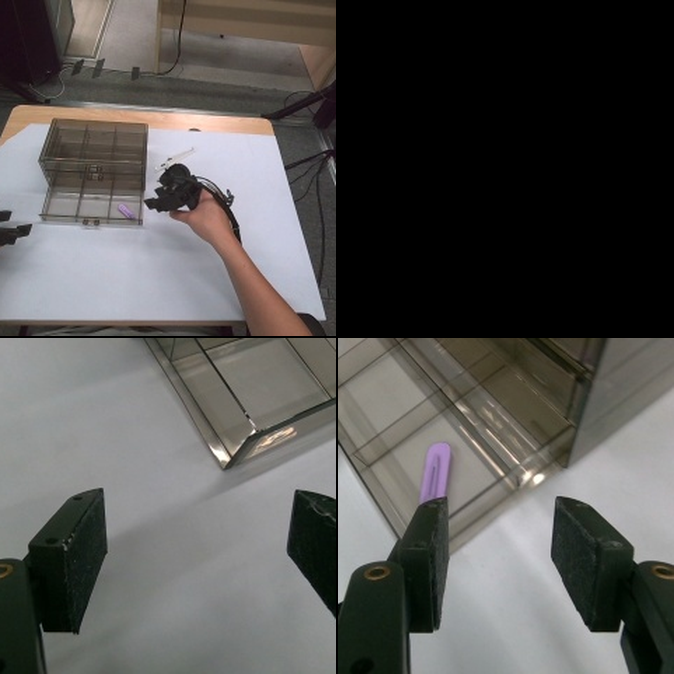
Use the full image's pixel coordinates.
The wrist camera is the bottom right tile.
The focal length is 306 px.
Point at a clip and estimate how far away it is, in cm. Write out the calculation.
Position in the image: (435, 470)
Endpoints: (424, 471), (449, 474)
Size in the image = √((449 − 424)² + (474 − 471)²) = 25 px
Real size ≈ 1.6 cm
Distance from the camera = focal length × real size / size in the image = 306 × 1.6 / 25 = 19.6 cm
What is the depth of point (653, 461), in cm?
16.5
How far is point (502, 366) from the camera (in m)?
0.198
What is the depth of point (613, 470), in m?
0.167
